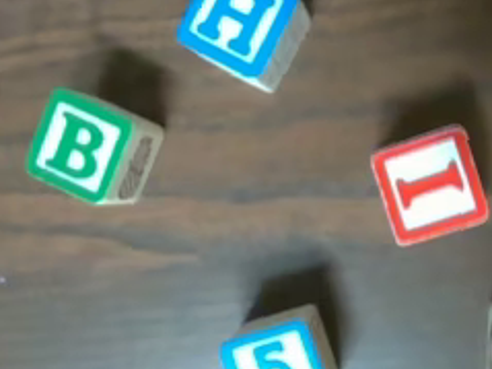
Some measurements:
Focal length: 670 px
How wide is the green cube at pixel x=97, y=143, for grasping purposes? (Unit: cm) around 3.7 centimeters
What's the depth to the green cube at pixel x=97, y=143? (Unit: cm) around 21.4 centimeters
